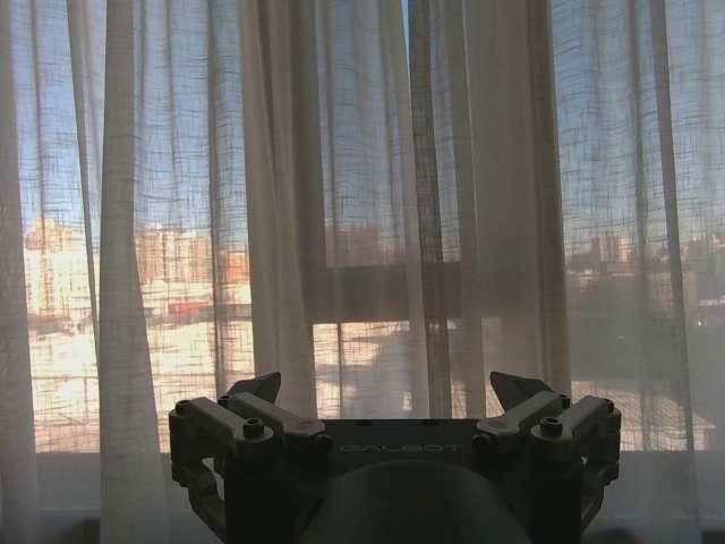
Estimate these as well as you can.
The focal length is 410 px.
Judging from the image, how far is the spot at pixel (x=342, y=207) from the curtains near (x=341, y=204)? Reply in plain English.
In the real scene, the spot at pixel (x=342, y=207) and the curtains near (x=341, y=204) are separated by 0.9 cm, point to point.

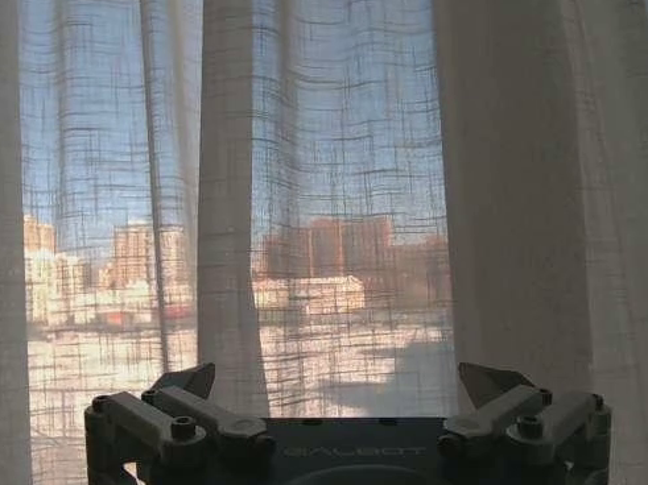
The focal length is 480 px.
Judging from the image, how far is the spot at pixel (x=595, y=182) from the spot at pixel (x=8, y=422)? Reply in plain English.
In the real scene, the spot at pixel (x=595, y=182) and the spot at pixel (x=8, y=422) are separated by 74.7 cm, point to point.

